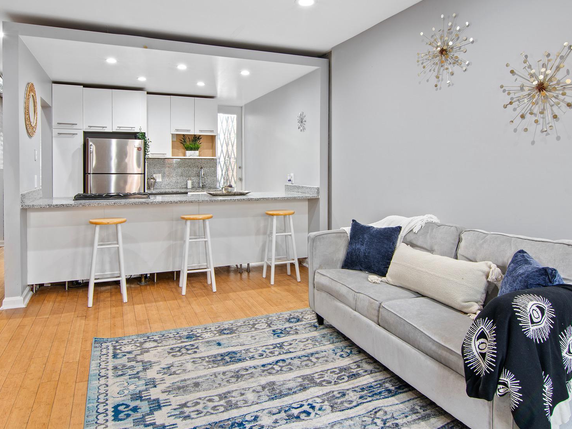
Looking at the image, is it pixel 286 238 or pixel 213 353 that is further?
pixel 286 238

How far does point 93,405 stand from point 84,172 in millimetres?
4264

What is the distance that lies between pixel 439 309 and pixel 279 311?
1.63m

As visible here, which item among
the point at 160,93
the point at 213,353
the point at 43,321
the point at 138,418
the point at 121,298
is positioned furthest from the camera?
the point at 160,93

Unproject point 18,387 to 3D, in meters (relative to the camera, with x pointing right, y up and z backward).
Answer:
(-1.50, -0.97, -2.40)

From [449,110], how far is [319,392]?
2.15m

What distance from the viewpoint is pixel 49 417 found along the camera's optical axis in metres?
2.12

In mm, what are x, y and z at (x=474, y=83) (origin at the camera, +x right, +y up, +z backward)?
(1298, 904, -2871)

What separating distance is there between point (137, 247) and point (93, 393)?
7.10 feet

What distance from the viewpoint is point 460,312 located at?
7.59ft

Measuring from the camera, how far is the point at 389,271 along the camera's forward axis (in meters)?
2.85

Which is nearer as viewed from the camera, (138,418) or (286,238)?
(138,418)

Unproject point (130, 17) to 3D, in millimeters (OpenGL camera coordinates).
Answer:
(-1383, 1757, -3682)

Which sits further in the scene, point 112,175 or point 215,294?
point 112,175

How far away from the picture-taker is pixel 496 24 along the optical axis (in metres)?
2.69

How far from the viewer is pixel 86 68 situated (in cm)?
474

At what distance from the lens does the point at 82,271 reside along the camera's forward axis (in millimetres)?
4133

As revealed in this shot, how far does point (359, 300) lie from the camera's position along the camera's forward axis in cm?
266

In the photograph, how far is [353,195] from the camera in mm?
4376

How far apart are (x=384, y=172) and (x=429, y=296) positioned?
62.3 inches

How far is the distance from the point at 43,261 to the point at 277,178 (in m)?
3.23

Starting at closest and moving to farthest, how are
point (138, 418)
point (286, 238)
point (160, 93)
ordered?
point (138, 418)
point (286, 238)
point (160, 93)

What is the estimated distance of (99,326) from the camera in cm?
331
